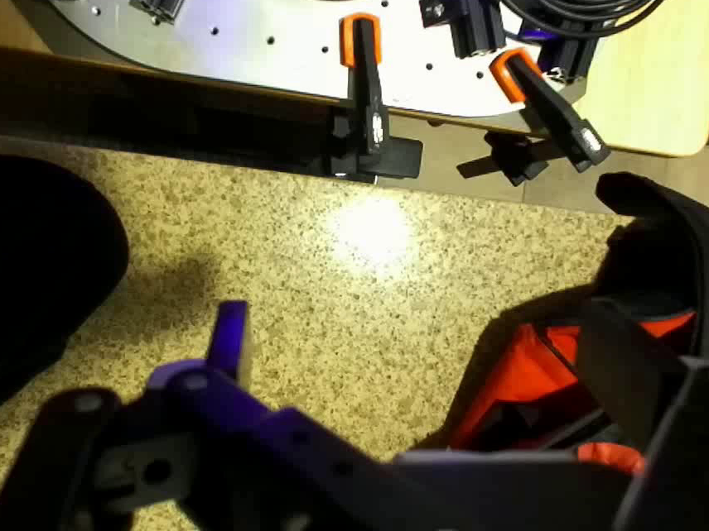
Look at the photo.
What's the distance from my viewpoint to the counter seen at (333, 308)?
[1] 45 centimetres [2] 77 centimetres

[1]

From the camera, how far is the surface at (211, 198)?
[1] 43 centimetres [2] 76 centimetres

[1]

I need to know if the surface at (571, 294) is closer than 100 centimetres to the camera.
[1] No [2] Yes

[2]

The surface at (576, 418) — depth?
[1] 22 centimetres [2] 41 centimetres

[2]

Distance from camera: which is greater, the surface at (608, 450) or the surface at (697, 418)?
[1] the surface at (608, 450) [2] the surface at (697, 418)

[1]

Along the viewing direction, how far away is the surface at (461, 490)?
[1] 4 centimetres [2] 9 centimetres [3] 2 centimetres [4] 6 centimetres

[2]

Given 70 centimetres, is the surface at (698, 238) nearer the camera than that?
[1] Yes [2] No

[1]

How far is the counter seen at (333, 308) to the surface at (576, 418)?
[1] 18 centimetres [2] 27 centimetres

[1]

